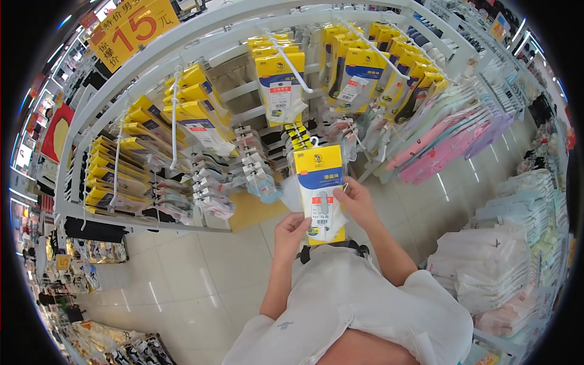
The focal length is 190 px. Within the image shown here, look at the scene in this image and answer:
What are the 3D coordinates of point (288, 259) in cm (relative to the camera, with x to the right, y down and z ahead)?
(-1.8, 15.7, 39.8)

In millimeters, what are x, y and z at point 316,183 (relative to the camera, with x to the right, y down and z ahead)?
(42, -13, 377)

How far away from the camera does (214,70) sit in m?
0.43

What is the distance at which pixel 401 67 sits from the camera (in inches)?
13.47

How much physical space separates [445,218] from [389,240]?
1.79 m

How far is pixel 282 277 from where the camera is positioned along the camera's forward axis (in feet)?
1.32

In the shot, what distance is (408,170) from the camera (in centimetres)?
90.8

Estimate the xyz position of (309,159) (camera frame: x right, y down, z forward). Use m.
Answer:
(0.025, -0.056, 0.355)

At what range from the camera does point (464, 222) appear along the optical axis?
1630mm

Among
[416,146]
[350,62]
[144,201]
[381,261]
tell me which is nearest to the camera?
[350,62]

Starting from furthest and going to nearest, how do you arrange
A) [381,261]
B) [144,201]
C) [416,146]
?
[416,146], [144,201], [381,261]

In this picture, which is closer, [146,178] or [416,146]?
[146,178]

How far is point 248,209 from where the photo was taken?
5.255ft

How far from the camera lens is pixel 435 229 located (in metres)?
1.46

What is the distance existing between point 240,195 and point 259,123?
3.263ft

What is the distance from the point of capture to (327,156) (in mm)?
353

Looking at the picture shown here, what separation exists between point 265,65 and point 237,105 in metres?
0.35

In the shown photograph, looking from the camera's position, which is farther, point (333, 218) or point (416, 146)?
point (416, 146)

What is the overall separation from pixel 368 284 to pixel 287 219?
0.23m

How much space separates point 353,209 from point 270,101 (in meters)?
0.30

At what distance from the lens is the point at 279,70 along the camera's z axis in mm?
307

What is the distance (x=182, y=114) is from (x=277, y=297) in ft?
1.51

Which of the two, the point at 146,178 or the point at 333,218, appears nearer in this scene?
the point at 333,218
